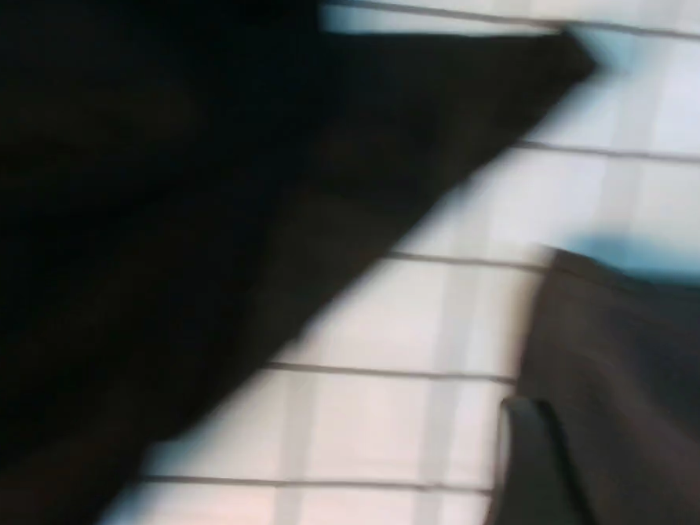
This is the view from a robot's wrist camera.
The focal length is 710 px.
How far into the scene is the spot at pixel (x=539, y=380), counting from the camera?
=> It's 22.9 cm away.
How far into the scene is the spot at pixel (x=603, y=452), counting from the camera?
=> It's 23.0 cm away.
How far into the scene is the spot at pixel (x=665, y=114), counting from the camera?
=> It's 22.1 cm away.
How far into the scene is the spot at pixel (x=230, y=130), counting from the camera?
=> It's 20.2 cm away.
